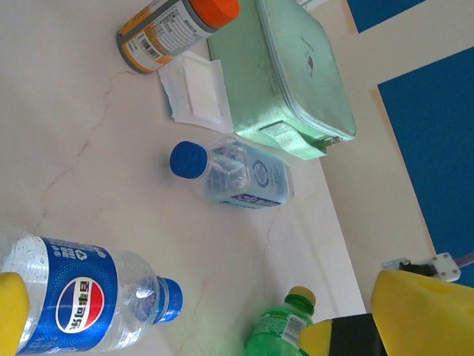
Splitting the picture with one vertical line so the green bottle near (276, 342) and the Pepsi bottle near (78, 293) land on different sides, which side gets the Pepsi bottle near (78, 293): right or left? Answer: left
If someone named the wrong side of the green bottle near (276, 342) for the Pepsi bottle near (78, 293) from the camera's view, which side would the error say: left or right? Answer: right
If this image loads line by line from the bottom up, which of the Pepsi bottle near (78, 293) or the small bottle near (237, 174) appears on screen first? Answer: the Pepsi bottle
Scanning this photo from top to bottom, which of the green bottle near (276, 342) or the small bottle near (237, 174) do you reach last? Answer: the green bottle
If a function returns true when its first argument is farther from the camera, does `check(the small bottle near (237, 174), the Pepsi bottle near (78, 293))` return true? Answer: yes
